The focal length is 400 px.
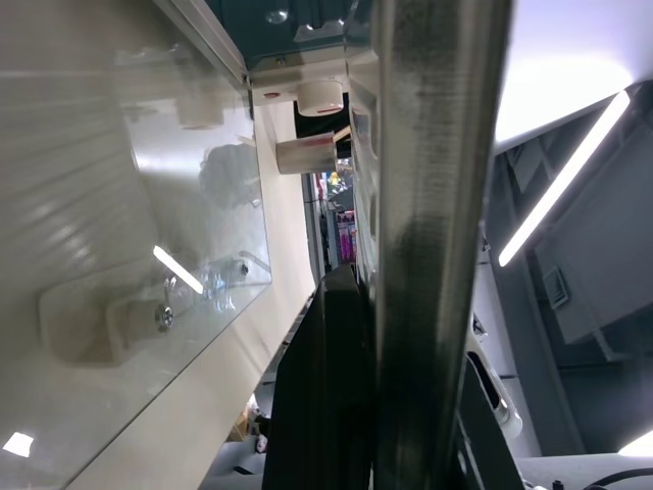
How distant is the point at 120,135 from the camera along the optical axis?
0.532ft

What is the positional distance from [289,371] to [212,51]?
0.26m

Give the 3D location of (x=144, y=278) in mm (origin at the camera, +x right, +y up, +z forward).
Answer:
(-76, -13, 167)

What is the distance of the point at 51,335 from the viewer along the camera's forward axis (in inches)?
4.89

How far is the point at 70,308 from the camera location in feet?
0.43

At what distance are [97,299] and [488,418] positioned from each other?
0.440ft

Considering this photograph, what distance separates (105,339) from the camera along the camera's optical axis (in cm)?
14.5

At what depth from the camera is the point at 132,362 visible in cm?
15.6

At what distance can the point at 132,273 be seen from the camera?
16.1cm

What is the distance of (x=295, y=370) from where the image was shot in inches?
2.50

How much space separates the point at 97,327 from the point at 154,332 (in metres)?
0.03

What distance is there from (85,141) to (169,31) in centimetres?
9.5

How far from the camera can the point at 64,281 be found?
13.0 centimetres

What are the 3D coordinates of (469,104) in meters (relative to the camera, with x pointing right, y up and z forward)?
(0.017, 0.017, 0.046)

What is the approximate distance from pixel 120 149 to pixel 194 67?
97 mm

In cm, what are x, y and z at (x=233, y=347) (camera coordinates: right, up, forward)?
(-6.5, -7.1, 28.1)

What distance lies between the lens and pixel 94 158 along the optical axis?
5.80 inches
